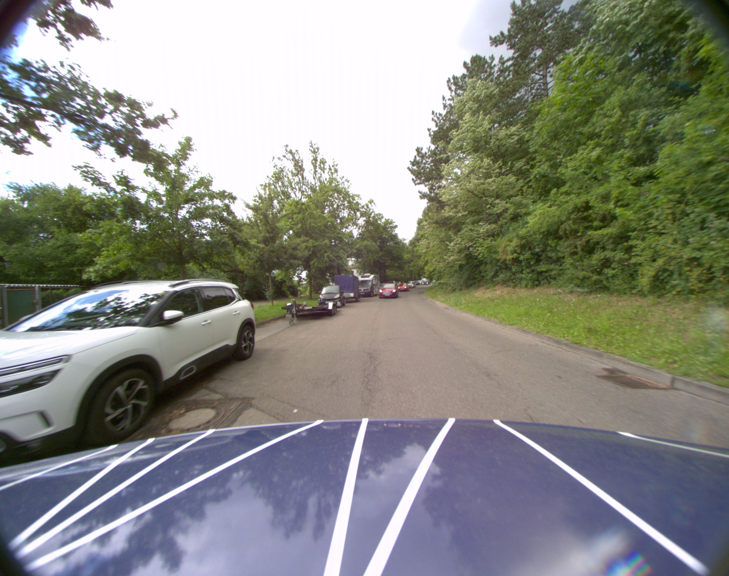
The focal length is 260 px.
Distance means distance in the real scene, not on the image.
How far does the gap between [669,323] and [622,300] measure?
2099 mm

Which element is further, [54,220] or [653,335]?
[54,220]

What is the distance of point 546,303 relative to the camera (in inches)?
328

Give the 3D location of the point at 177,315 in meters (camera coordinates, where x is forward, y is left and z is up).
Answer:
(4.04, 2.97, -0.38)

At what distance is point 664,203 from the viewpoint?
18.3 feet

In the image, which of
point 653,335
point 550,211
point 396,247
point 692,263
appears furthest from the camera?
point 396,247

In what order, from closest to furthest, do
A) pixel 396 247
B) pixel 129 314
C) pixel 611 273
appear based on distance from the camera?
pixel 129 314 < pixel 611 273 < pixel 396 247

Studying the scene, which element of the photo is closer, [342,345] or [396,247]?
[342,345]

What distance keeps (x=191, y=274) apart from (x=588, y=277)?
24425 mm

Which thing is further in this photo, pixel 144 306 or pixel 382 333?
pixel 382 333

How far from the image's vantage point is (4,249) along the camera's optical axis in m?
13.2

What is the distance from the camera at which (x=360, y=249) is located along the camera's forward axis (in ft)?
117

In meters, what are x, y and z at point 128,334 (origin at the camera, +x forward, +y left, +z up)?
(2.91, 2.70, -0.50)

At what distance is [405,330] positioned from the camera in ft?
26.1

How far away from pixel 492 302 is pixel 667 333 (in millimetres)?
7172

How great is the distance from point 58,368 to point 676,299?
993cm

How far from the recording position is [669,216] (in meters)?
5.32

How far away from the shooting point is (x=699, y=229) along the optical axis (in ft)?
17.9

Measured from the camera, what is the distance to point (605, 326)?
5641 mm

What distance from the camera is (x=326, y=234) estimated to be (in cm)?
2630

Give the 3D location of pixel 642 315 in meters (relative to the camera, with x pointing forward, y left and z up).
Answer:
(5.48, -5.91, -0.53)

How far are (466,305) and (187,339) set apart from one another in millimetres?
11516

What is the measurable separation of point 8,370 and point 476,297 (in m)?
15.1
